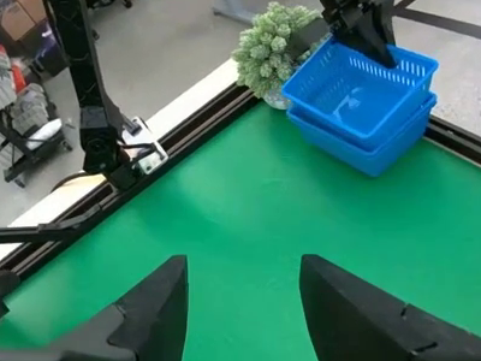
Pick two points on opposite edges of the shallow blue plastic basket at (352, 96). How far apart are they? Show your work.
Real span ≈ 15.2 cm
Opposite edges: (308, 60), (414, 111)
Span in pixels = √((414 - 308)² + (111 - 60)²) = 118 px
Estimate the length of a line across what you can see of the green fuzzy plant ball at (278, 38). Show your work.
Real span ≈ 14.4 cm
Opposite edges: (239, 84), (306, 8)
Span in pixels = √((306 - 239)² + (84 - 8)²) = 101 px
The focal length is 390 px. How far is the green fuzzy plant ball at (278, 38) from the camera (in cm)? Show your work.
Depth = focal length · real span / span in pixels = 390 · 14.4 / 101 = 55.6 cm
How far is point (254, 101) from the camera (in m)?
0.694
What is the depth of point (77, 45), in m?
0.504
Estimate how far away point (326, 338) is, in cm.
8.8
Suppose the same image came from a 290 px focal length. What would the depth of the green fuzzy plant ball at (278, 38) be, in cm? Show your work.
Depth = focal length · real span / span in pixels = 290 · 14.4 / 101 = 41.3 cm
